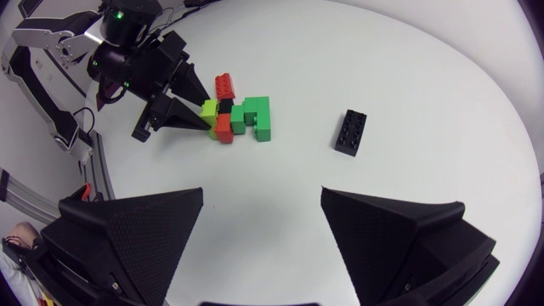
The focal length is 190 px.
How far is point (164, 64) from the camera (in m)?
0.179
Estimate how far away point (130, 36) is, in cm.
17.1
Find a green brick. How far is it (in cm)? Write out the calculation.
Location: (236, 111)
Endpoints: (238, 105), (238, 133)
Size in pixels = 133 − 105 = 28 px
Physical size ≈ 4.4 cm
Distance from the camera = focal length × physical size / size in pixels = 190 × 4.4 / 28 = 29.9 cm
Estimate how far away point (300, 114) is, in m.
0.302
